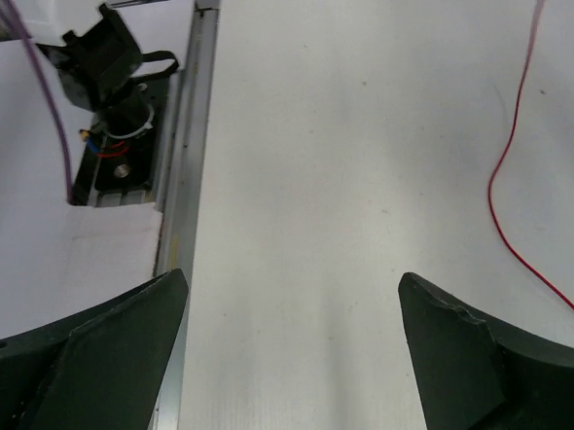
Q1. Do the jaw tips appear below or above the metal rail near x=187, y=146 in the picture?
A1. below

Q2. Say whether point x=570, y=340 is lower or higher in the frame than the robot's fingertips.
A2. lower

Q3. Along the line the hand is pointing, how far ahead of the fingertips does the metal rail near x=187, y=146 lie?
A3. approx. 31.9 centimeters

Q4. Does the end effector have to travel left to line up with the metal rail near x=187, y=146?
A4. yes

